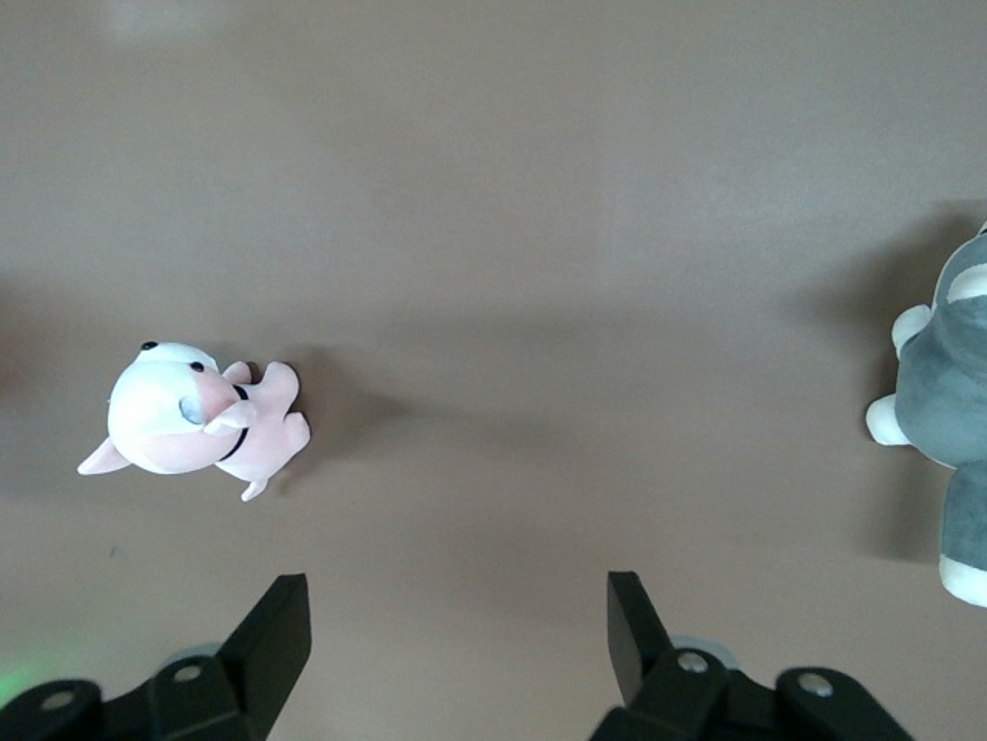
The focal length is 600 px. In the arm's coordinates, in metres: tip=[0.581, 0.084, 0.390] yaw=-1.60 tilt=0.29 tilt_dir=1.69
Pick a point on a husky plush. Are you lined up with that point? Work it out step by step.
Husky plush: pixel (933, 412)
Spot straight below the gripper: (604, 371)
Error right in the image ≈ 0.234 m
Error up in the image ≈ -0.012 m
Image right, in the arm's axes = (cos(yaw), sin(yaw)) = (cos(-1.60), sin(-1.60)) = (-0.029, -1.000)
Image up, in the arm's axes = (-sin(yaw), cos(yaw)) = (1.000, -0.029)
Move = error right · image right + error up · image up = 0.234 · (-0.029, -1.000) + (-0.012) · (1.000, -0.029) = (-0.019, -0.234) m
New position = tip + move = (0.581, 0.084) + (-0.019, -0.234) = (0.562, -0.150) m
Length of the move = √((-0.019)² + (-0.234)²) = 0.235 m
Lined up (within 0.02 m)? 0.235 ≥ 0.02, so no
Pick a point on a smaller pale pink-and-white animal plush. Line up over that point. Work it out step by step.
Smaller pale pink-and-white animal plush: pixel (182, 417)
Spot straight below the gripper: (604, 371)
Error right in the image ≈ -0.316 m
Error up in the image ≈ -0.021 m
Image right, in the arm's axes = (cos(yaw), sin(yaw)) = (cos(-1.60), sin(-1.60)) = (-0.029, -1.000)
Image up, in the arm's axes = (-sin(yaw), cos(yaw)) = (1.000, -0.029)
Move = error right · image right + error up · image up = -0.316 · (-0.029, -1.000) + (-0.021) · (1.000, -0.029) = (-0.012, 0.317) m
New position = tip + move = (0.581, 0.084) + (-0.012, 0.317) = (0.569, 0.401) m
Length of the move = √((-0.012)² + 0.317²) = 0.317 m
Lined up before moving (within 0.02 m)? 0.317 ≥ 0.02, so no
